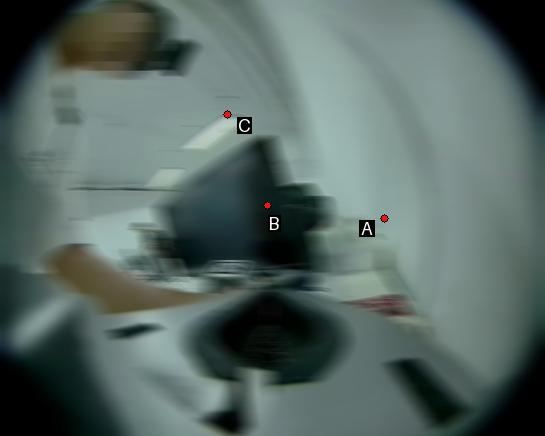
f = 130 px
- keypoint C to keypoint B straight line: 321 cm.
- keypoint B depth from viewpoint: 33 cm.
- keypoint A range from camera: 35 cm.
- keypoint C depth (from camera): 228 cm.
